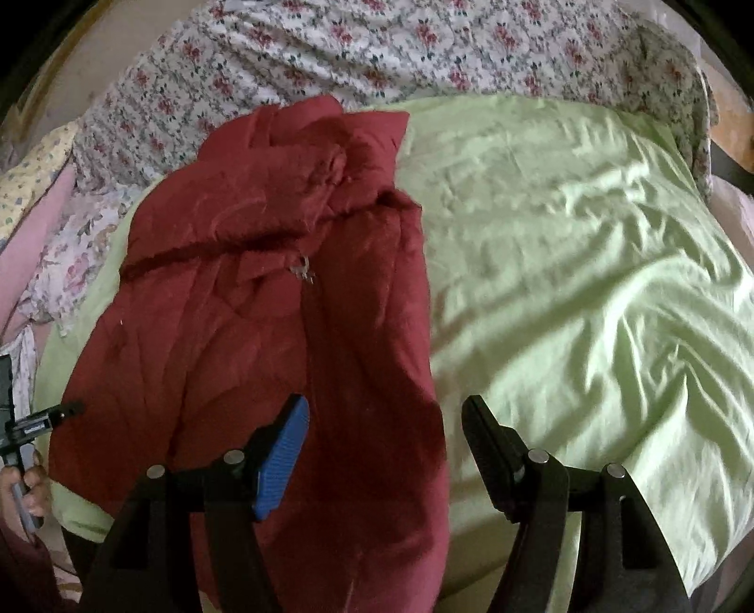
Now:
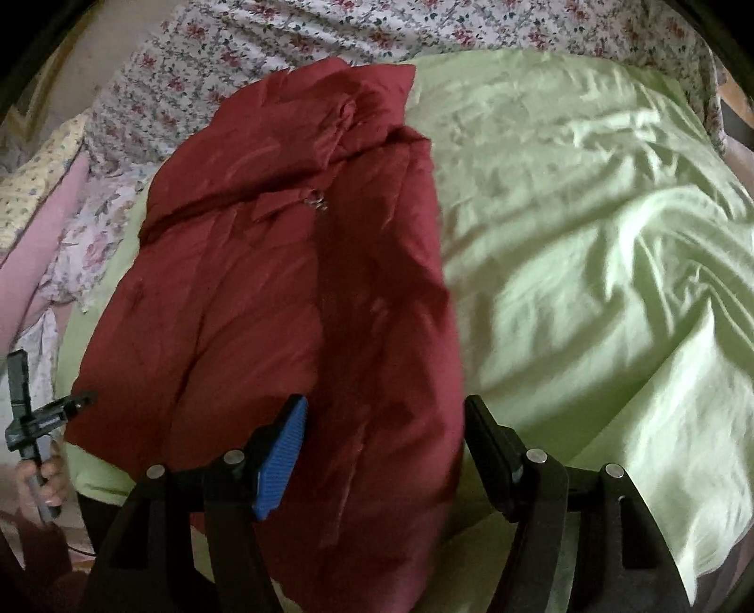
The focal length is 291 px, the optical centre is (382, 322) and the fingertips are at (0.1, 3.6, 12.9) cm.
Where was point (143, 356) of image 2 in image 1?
[127, 405]
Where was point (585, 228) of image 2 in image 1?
[572, 318]
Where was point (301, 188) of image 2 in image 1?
[287, 252]
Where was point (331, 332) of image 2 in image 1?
[322, 432]
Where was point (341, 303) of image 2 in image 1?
[330, 398]
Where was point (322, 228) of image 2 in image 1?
[309, 306]
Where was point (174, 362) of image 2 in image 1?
[159, 420]
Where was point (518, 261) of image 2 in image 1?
[504, 357]
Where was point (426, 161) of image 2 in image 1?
[417, 235]
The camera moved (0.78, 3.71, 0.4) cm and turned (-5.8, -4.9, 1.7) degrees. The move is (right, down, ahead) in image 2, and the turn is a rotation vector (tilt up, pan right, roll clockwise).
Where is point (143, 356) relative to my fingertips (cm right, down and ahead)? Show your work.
Same point in image 1: (127, 405)
Lens distortion: too large to triangulate
Depth ≈ 21.6 cm
Right of the camera ≈ -23.8 cm
Down from the camera ≈ 3.4 cm
Offset = (right, down, depth) - fingertips = (-23.8, 3.4, 21.6) - (0.1, 3.6, 12.9) = (-23.9, -0.2, 8.7) cm
Between the fingers? no
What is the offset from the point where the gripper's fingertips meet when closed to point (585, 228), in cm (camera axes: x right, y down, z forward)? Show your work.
Same point in image 1: (572, 318)
Lens distortion: too large to triangulate
Depth ≈ 14.0 cm
Right of the camera ≈ 12.5 cm
Down from the camera ≈ -5.7 cm
Offset = (right, down, depth) - fingertips = (12.5, -5.7, 14.0) - (0.1, 3.6, 12.9) = (12.4, -9.3, 1.1) cm
Between the fingers? no
